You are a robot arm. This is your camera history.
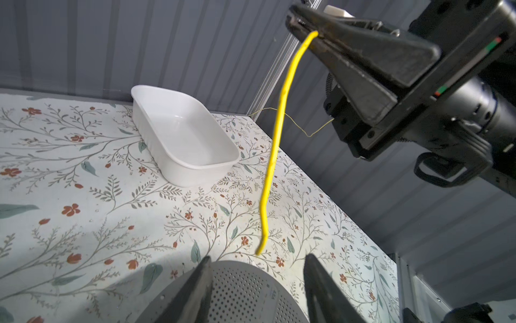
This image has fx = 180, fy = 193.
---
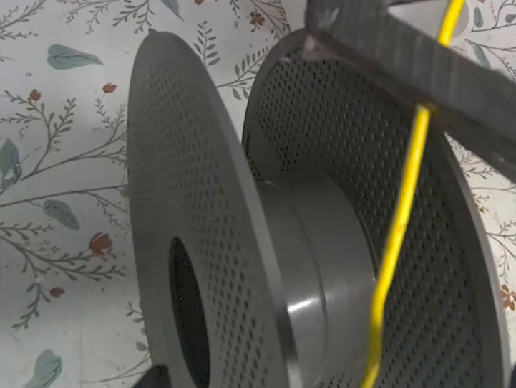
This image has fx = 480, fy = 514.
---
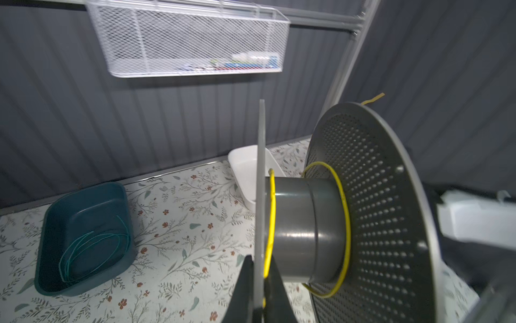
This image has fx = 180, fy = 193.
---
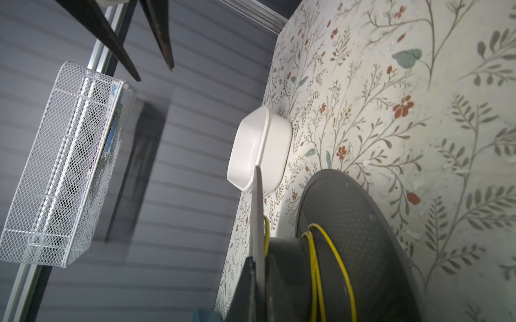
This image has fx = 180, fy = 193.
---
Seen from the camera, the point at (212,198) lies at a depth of 23.7 in.
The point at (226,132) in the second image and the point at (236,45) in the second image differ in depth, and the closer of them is the point at (226,132) in the second image.
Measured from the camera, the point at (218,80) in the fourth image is 23.9 in away.
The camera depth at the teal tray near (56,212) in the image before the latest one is 17.8 in.
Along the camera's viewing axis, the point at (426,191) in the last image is 5.5 in out.
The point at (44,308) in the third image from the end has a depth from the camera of 11.2 in.
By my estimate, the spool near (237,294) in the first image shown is 7.5 in from the camera.
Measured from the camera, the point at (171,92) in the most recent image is 22.0 in away.
